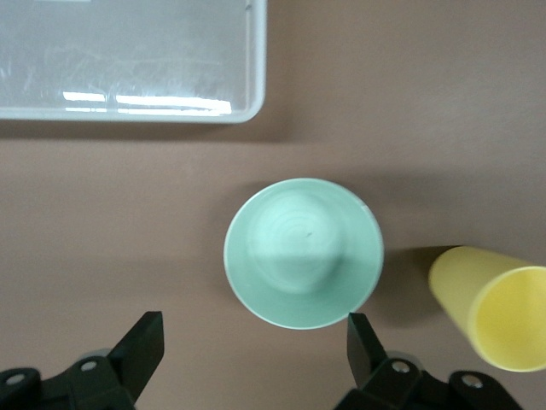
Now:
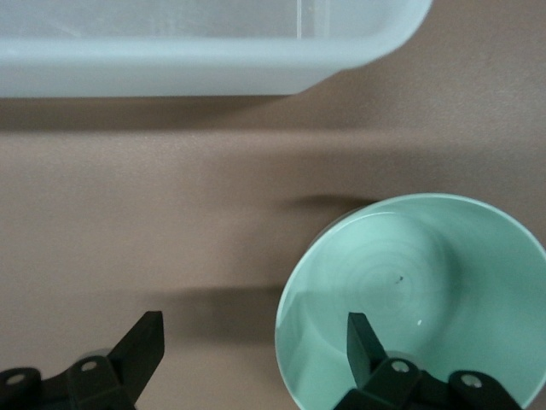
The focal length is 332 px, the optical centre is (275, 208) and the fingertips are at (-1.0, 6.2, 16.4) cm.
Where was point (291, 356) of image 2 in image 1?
[240, 280]
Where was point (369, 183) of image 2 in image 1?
[281, 173]
